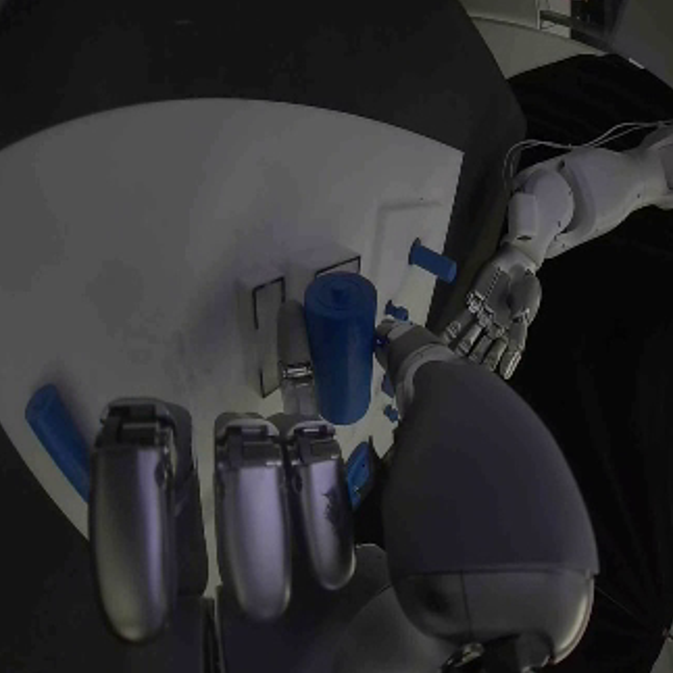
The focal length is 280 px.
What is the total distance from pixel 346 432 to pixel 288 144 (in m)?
0.245

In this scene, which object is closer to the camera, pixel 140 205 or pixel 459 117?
pixel 140 205

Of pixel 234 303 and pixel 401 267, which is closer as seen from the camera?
pixel 234 303

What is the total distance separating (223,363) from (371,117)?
5.71 inches

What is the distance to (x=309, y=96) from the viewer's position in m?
0.120

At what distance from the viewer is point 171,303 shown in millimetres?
102

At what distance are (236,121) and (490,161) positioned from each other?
431 mm

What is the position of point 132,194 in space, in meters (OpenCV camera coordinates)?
(-0.068, -0.040, 0.077)

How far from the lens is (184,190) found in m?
0.092

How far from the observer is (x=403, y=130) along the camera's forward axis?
0.189 m

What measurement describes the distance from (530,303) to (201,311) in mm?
358

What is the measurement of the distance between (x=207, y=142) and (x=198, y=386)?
0.277 feet

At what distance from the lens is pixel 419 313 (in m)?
0.349

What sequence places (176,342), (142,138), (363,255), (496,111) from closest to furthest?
(142,138) < (176,342) < (363,255) < (496,111)

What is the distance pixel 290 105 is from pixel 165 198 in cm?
6.4

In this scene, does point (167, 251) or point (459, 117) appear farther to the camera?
point (459, 117)

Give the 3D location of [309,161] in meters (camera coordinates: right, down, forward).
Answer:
(-0.014, -0.071, 0.133)

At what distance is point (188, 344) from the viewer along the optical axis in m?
0.113

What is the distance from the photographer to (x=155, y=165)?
8.0 cm

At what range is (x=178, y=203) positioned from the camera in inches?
3.60

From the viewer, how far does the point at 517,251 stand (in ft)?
1.115

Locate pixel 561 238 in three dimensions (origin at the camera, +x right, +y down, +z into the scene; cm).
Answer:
(32.7, -12.8, 32.7)

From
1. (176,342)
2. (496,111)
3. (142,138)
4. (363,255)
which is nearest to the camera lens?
(142,138)
